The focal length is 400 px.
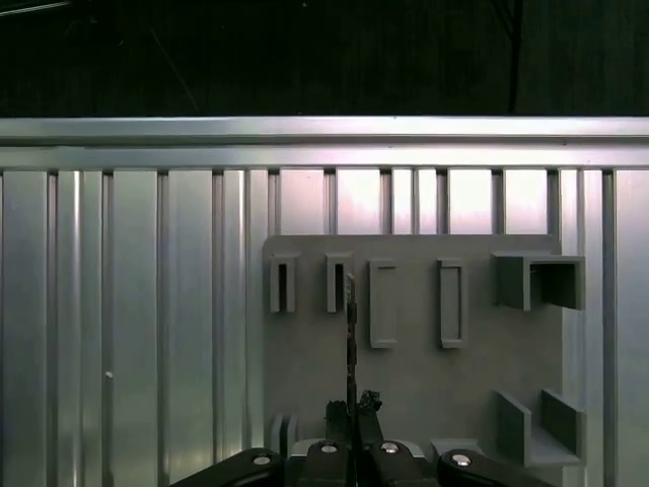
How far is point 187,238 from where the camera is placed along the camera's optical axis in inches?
11.04

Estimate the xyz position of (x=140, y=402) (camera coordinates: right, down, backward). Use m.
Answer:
(-0.128, 0.108, -0.280)

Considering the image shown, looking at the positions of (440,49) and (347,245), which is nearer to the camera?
(347,245)

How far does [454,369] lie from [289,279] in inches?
5.07

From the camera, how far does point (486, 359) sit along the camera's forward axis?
272mm

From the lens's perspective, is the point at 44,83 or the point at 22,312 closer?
the point at 22,312

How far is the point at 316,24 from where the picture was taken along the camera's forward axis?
1.012m

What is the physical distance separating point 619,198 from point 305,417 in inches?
10.53

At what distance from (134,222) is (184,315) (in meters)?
0.073

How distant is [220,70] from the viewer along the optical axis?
39.77 inches

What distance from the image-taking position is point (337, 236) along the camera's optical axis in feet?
0.898

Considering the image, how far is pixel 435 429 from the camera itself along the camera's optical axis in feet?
0.898

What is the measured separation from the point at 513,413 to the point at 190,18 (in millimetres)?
1128

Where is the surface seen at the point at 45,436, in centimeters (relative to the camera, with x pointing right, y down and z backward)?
(-19.5, 13.2, -27.9)

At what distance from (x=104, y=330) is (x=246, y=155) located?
0.518ft

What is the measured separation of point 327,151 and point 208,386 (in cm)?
18.3

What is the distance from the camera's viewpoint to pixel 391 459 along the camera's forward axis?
11.1 cm

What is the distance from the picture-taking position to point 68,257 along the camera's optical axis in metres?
0.280

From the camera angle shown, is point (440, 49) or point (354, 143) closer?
point (354, 143)

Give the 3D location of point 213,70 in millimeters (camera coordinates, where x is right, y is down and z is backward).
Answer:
(-277, -451, -1010)

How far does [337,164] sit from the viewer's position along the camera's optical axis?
0.279 m
